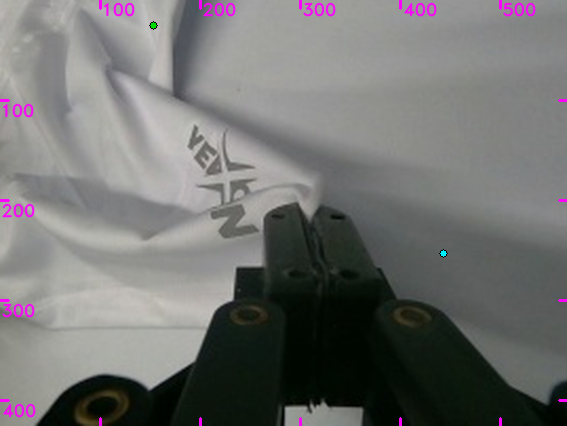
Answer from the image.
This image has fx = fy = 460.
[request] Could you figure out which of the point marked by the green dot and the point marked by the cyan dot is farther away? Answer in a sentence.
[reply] The point marked by the green dot is further away.
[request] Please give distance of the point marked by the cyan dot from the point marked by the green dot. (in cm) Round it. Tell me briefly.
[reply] Around 17 cm.
